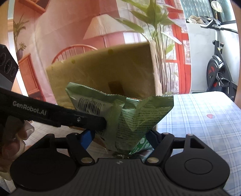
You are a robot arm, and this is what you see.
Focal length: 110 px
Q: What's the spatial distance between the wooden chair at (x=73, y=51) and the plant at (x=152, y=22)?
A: approximately 18.6 inches
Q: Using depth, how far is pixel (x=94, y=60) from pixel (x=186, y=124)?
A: approximately 11.1 inches
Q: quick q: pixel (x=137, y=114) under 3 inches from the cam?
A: no
